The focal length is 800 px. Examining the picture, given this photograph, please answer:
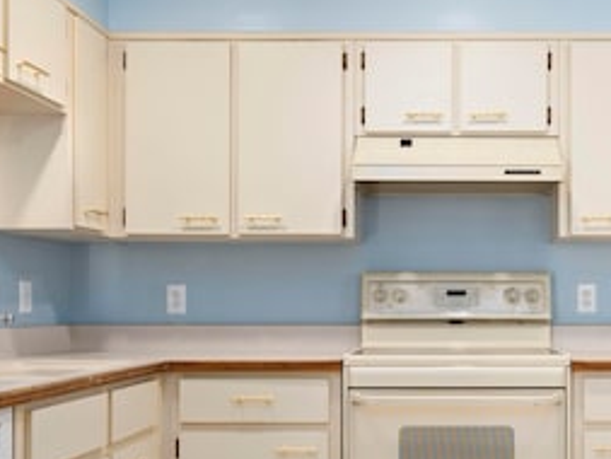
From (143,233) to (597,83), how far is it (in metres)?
1.86

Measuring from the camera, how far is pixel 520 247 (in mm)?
3274

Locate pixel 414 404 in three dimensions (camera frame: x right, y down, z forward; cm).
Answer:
(38, 61, 273)

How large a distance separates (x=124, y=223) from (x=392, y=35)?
128cm

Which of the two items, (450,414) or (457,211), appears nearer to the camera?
(450,414)

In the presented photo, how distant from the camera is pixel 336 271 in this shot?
342 cm

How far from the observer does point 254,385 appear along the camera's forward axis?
9.43 ft

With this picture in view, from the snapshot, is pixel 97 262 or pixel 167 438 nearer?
pixel 167 438

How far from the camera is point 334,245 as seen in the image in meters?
3.42

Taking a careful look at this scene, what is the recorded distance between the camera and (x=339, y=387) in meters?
2.83

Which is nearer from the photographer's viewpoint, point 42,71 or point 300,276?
point 42,71

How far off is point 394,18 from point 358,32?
0.17m

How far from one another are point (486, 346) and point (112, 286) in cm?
160

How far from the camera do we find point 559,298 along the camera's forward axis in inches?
127

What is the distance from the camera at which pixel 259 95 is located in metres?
3.27

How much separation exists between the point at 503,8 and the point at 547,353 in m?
1.40

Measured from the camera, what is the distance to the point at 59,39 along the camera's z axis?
117 inches

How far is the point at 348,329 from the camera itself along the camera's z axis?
3368mm

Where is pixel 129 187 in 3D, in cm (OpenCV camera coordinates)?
(-66, -15, 332)

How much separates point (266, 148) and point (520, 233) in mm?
1086

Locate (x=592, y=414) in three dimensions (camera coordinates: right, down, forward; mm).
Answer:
(1006, 647, 2646)
